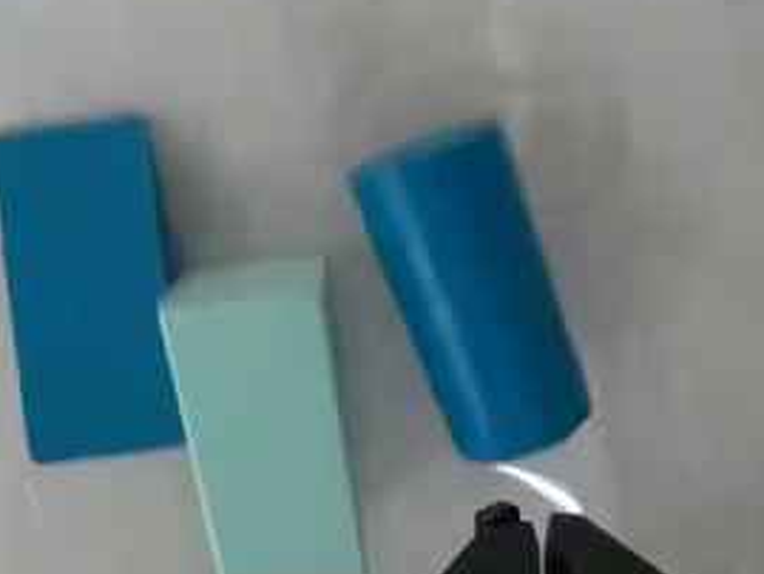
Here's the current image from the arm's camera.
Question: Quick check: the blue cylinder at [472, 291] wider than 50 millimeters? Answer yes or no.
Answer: No

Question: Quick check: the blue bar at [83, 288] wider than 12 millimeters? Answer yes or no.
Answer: Yes

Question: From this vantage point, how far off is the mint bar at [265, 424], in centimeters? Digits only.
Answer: 16.5

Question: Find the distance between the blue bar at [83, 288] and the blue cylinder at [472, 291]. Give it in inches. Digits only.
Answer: 2.8

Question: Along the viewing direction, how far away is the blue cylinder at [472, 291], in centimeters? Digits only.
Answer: 16.2

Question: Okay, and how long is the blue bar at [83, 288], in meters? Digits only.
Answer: 0.062

